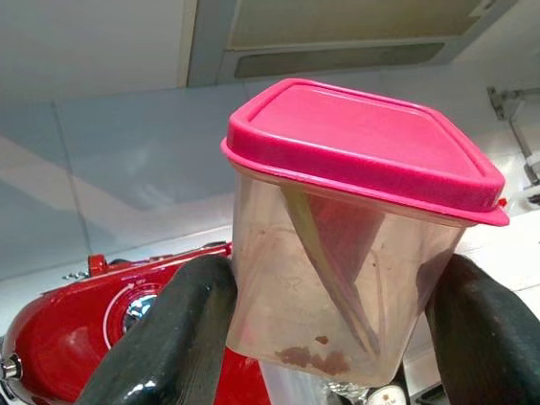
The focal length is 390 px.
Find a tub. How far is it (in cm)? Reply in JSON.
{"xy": [358, 230], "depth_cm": 8.1}
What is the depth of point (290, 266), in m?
0.093
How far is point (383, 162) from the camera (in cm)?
7.0
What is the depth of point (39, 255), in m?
0.501
